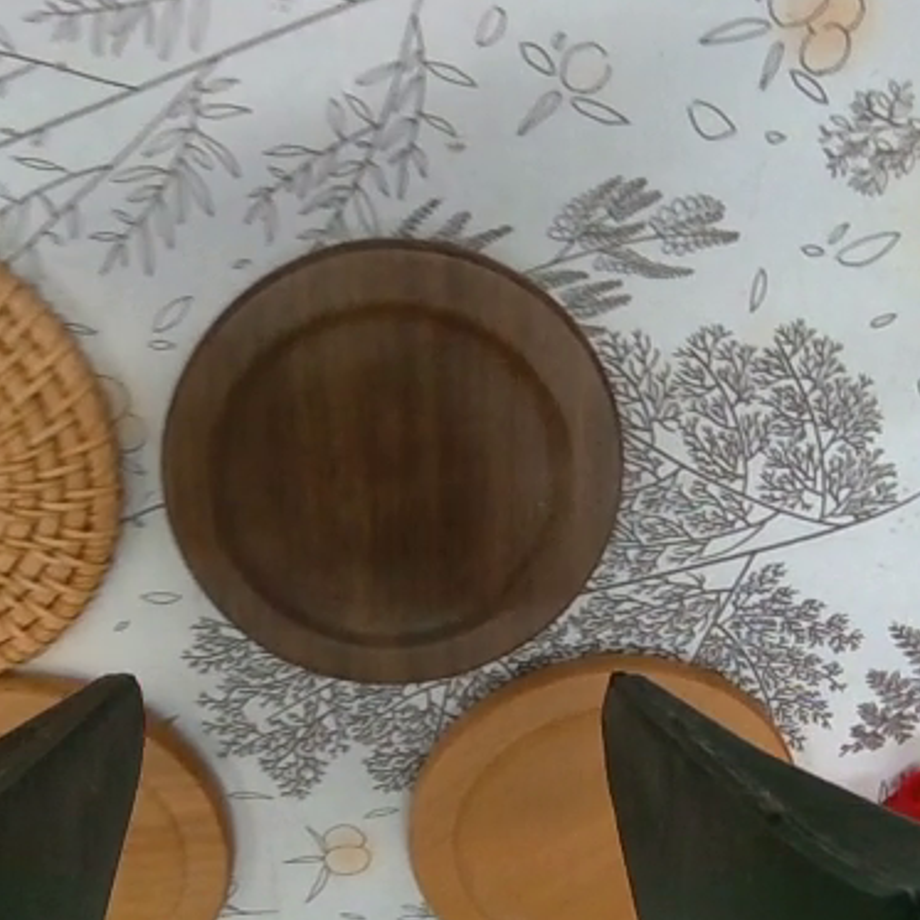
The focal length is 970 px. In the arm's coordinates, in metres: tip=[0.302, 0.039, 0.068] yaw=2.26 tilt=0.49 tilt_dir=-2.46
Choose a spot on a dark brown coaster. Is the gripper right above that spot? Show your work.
Dark brown coaster: pixel (393, 457)
Spot straight below the gripper: (374, 571)
Offset right in the image: about 0.003 m
Offset up in the image: about 0.023 m
Image right, in the arm's axes = (cos(yaw), sin(yaw)) = (cos(2.26), sin(2.26)) = (-0.636, 0.772)
Image up, in the arm's axes = (-sin(yaw), cos(yaw)) = (-0.772, -0.636)
Move = offset right * image right + offset up * image up = 0.003 * (-0.636, 0.772) + 0.023 * (-0.772, -0.636) = (-0.020, -0.012) m
Target = tip + move = (0.302, 0.039) + (-0.020, -0.012) = (0.282, 0.027) m
Distance to move = sqrt((-0.020)^2 + (-0.012)^2) = 0.023 m
Lined up (within 0.02 m)? 0.023 >= 0.02, so no
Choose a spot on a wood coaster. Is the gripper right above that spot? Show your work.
Wood coaster: pixel (553, 822)
Spot straight below the gripper: (374, 571)
Offset right in the image: about 0.040 m
Offset up in the image: about -0.064 m
Image right, in the arm's axes = (cos(yaw), sin(yaw)) = (cos(2.26), sin(2.26)) = (-0.636, 0.772)
Image up, in the arm's axes = (-sin(yaw), cos(yaw)) = (-0.772, -0.636)
Move = offset right * image right + offset up * image up = 0.040 * (-0.636, 0.772) + (-0.064) * (-0.772, -0.636) = (0.024, 0.072) m
Target = tip + move = (0.302, 0.039) + (0.024, 0.072) = (0.326, 0.111) m
Distance to move = sqrt(0.024^2 + 0.072^2) = 0.076 m
Lined up (within 0.02 m)? 0.076 >= 0.02, so no
